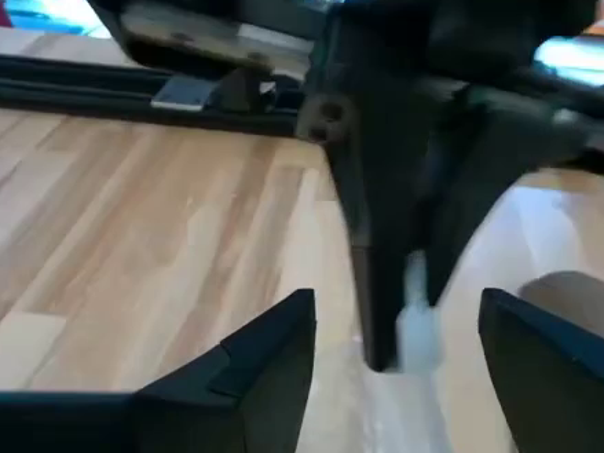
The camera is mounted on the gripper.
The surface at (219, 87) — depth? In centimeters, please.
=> 44.8
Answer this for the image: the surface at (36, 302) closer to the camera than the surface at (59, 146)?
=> yes
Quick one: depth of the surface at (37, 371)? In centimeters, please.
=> 27.2
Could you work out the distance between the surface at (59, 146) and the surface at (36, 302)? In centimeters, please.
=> 18.4
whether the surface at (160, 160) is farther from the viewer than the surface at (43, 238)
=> yes
